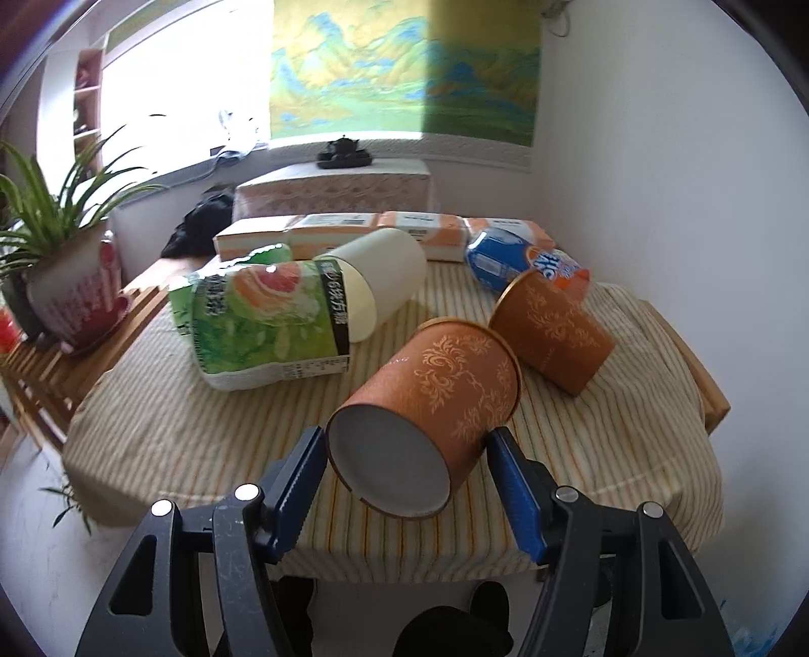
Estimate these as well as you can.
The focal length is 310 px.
Write the position of the orange paper cup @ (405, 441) relative to the camera as x, y, z, in mm, using the axes x right, y up, z backward.
Answer:
(0, -31, -103)
